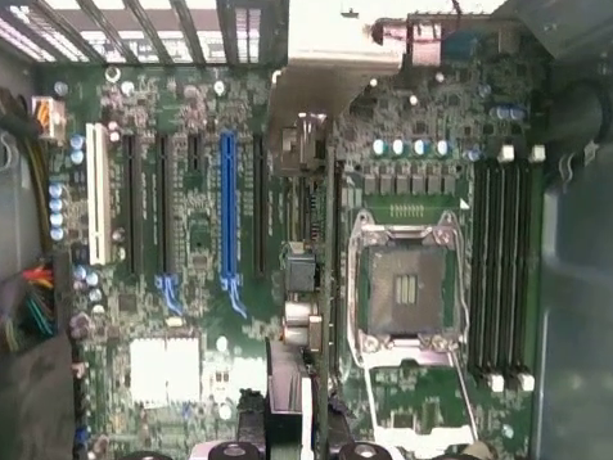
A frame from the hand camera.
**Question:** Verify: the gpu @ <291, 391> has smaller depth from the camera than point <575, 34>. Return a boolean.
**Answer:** True

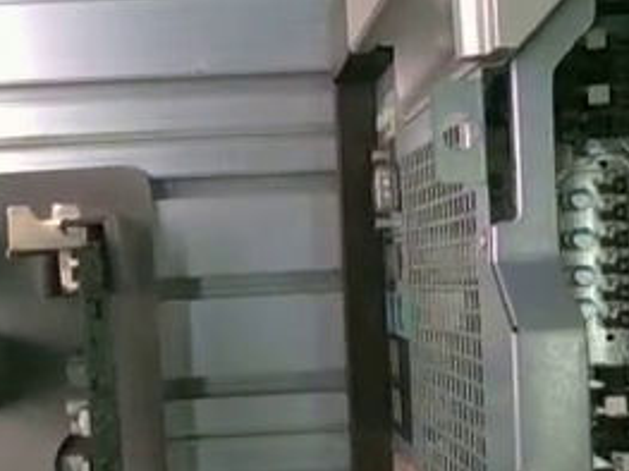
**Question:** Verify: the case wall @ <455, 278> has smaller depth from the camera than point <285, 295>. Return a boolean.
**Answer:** True

